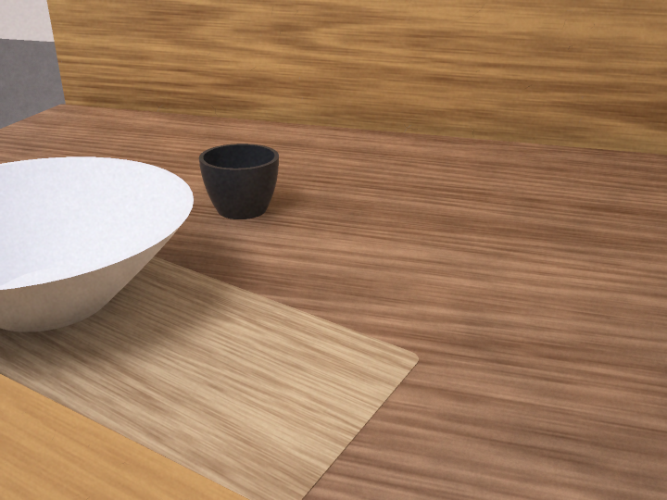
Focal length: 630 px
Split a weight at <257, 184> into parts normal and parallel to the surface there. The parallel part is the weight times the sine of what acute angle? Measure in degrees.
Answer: 82 degrees.
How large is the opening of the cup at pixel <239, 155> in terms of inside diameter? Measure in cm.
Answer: 6.6 centimeters.
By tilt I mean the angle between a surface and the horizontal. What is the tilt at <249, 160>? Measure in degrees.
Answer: 82 degrees.
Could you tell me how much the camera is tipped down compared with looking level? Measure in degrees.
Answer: 28 degrees.
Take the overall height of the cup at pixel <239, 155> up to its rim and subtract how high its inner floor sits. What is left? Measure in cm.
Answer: 4.7 centimeters.
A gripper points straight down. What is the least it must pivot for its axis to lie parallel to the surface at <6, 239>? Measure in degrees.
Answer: 44 degrees.
